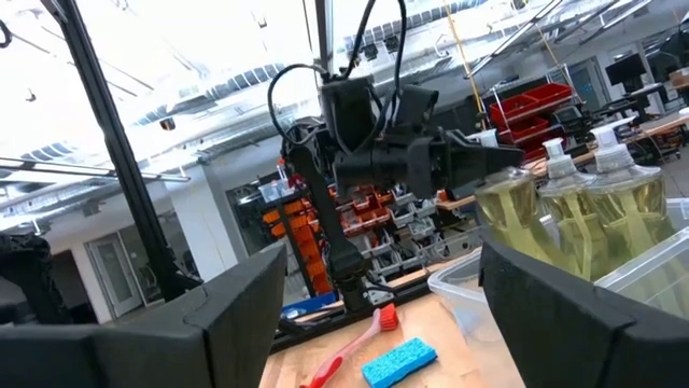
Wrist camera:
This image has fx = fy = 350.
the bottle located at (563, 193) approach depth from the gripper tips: 26.9 cm
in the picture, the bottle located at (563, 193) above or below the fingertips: above
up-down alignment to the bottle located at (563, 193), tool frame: down: 7.8 cm
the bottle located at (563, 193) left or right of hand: right
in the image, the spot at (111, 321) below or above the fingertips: below
